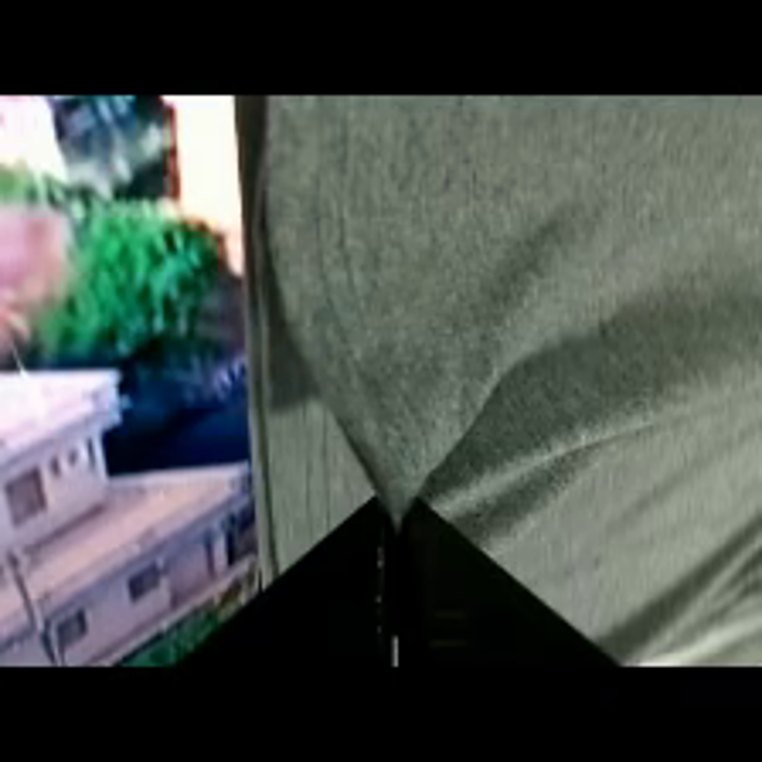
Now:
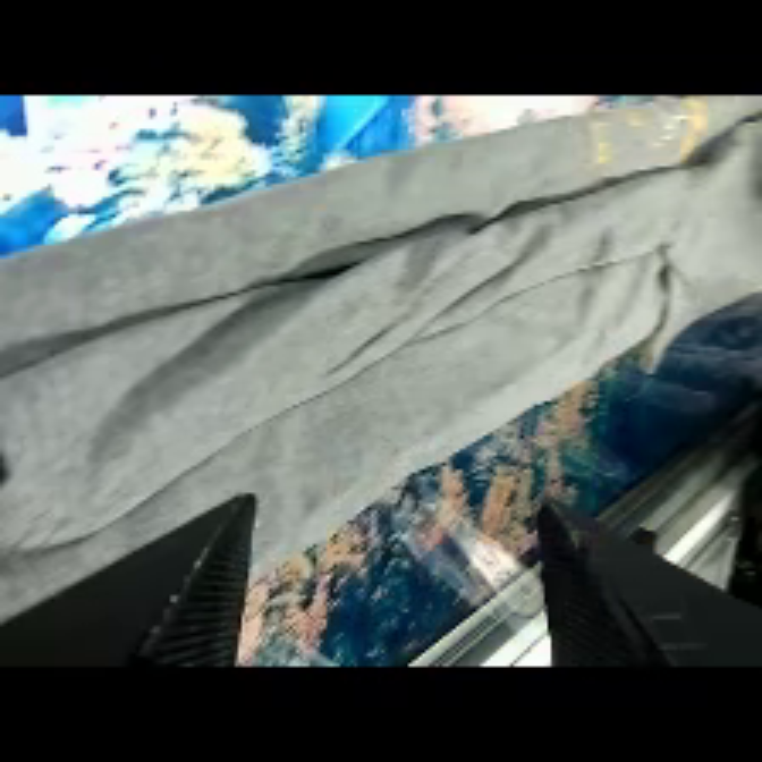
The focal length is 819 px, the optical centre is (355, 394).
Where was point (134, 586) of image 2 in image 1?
on the gripper
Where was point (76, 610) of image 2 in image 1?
on the gripper
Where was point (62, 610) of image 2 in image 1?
on the gripper
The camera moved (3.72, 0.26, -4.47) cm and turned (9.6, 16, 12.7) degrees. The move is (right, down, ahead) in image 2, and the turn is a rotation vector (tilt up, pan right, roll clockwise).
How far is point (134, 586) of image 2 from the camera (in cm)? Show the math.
In image 1: it moves with the camera, so can't triangulate
Depth: about 8.4 cm
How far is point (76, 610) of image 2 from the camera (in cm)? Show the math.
In image 1: it moves with the camera, so can't triangulate
Depth: about 7.9 cm
